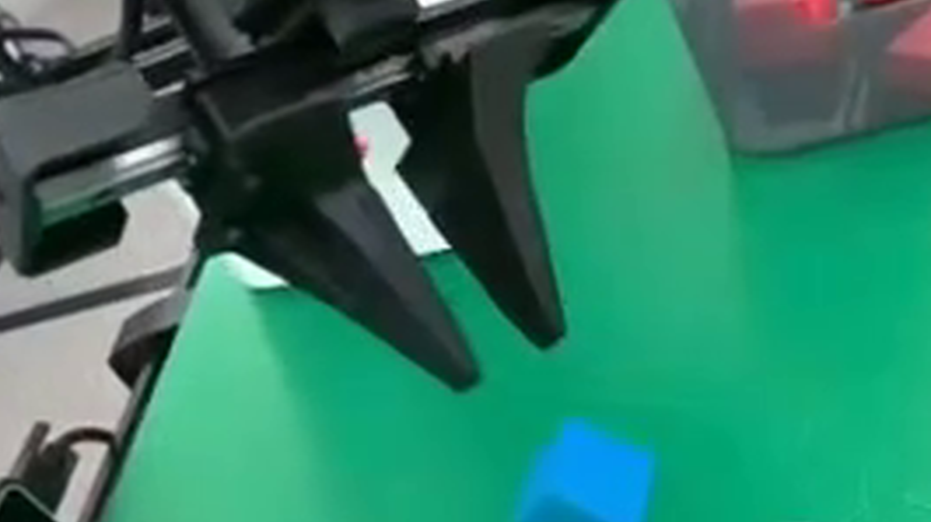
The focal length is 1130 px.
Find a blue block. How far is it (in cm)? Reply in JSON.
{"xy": [586, 495], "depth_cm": 31.1}
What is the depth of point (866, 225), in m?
0.36
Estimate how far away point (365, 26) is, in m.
0.24
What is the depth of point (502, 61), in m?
0.26
